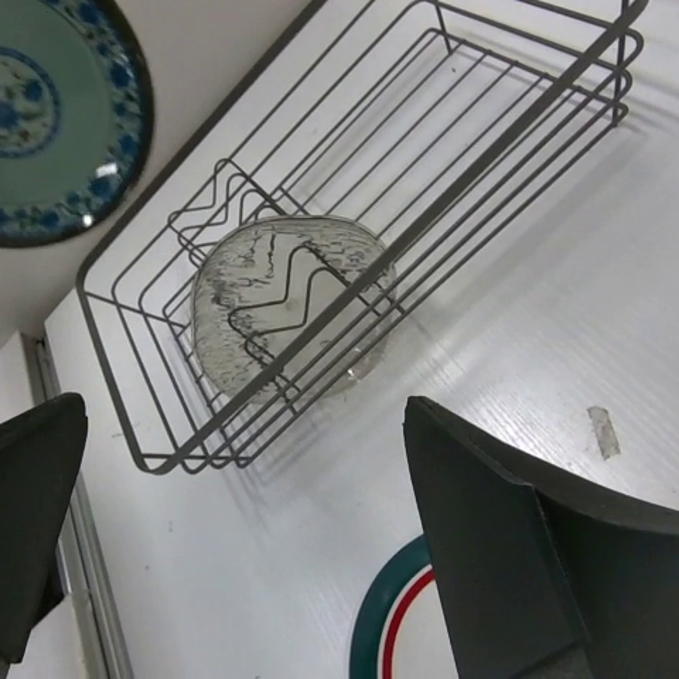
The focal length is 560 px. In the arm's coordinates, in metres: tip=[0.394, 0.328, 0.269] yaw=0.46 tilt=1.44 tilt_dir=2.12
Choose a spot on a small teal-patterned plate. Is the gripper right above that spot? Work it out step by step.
Small teal-patterned plate: pixel (30, 147)
Going straight down, the gripper lands at: (499, 545)
Offset right in the picture ≈ -0.128 m
Offset up in the picture ≈ 0.168 m
Picture right, in the arm's axes = (cos(yaw), sin(yaw)) = (cos(0.46), sin(0.46)) = (0.896, 0.444)
Picture up, in the arm's axes = (-sin(yaw), cos(yaw)) = (-0.444, 0.896)
Move = offset right * picture right + offset up * picture up = -0.128 * (0.896, 0.444) + 0.168 * (-0.444, 0.896) = (-0.189, 0.094) m
Target = tip + move = (0.394, 0.328) + (-0.189, 0.094) = (0.205, 0.422) m
Length of the move = sqrt((-0.189)^2 + 0.094^2) = 0.211 m
Lined up (within 0.02 m)? 0.211 >= 0.02, so no
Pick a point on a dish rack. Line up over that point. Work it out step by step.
Dish rack: pixel (436, 116)
Going straight down, the gripper lands at: (499, 545)
Offset right in the picture ≈ 0.023 m, after correcting for the viewing angle (in raw pixels, the point is left of the landing spot)
Offset up in the picture ≈ 0.342 m
Picture right, in the arm's axes = (cos(yaw), sin(yaw)) = (cos(0.46), sin(0.46)) = (0.896, 0.444)
Picture up, in the arm's axes = (-sin(yaw), cos(yaw)) = (-0.444, 0.896)
Move = offset right * picture right + offset up * picture up = 0.023 * (0.896, 0.444) + 0.342 * (-0.444, 0.896) = (-0.131, 0.317) m
Target = tip + move = (0.394, 0.328) + (-0.131, 0.317) = (0.263, 0.645) m
Length of the move = sqrt((-0.131)^2 + 0.317^2) = 0.343 m
Lined up already (within 0.02 m)? 0.343 >= 0.02, so no
